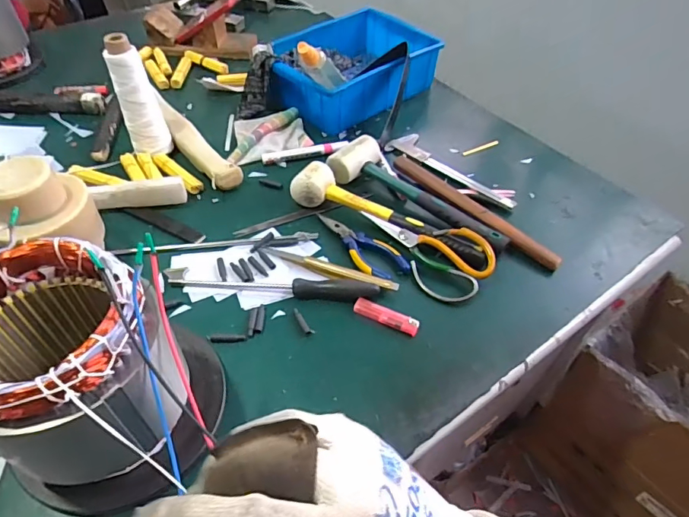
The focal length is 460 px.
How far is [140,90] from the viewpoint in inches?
27.79

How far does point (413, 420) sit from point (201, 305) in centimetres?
28.2

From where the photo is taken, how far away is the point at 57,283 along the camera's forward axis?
0.390 m

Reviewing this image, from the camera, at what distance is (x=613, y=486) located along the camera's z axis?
1.007 m

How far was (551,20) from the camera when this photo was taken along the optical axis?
1.208 m

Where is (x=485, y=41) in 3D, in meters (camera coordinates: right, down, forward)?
(0.431, -0.656, 1.451)

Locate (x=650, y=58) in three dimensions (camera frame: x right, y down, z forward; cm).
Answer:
(61.3, -39.8, 94.3)

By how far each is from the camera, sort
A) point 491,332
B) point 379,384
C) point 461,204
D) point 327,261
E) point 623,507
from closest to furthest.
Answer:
point 379,384, point 491,332, point 327,261, point 461,204, point 623,507

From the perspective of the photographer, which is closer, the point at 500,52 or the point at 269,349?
the point at 269,349

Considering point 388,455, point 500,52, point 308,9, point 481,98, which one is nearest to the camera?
point 388,455

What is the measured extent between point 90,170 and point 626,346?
105.2 cm

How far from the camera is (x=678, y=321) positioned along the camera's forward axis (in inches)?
43.72

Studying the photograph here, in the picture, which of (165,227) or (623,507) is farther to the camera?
(623,507)

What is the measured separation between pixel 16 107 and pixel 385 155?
64.1cm

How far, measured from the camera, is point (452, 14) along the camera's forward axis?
1.526 metres

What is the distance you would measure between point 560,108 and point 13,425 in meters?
1.402

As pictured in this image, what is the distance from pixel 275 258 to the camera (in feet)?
1.977

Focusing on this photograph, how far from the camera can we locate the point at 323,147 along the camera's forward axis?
768mm

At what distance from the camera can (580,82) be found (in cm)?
121.0

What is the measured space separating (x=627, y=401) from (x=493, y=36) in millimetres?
1090

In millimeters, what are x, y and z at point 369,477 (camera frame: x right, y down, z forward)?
(9, 80, 164)

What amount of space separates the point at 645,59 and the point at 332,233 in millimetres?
811

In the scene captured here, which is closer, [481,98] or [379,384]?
[379,384]
